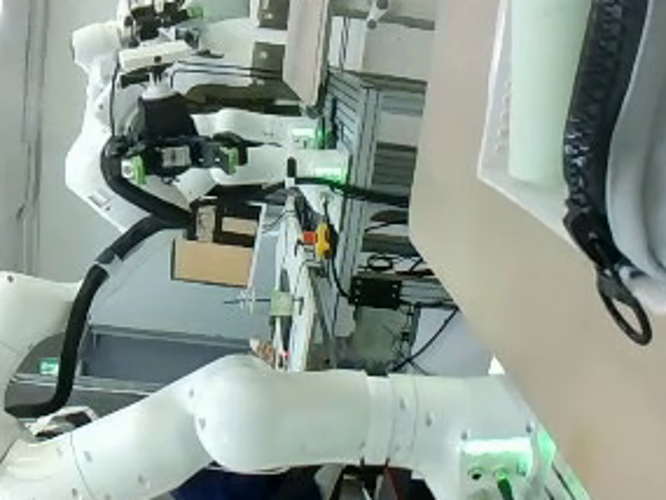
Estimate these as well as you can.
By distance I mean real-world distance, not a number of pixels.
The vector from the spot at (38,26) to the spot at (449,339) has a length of 4.5m.
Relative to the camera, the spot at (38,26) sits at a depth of 5.7m.
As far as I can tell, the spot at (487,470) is 0.9m from the camera.
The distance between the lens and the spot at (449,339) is 2.4m.
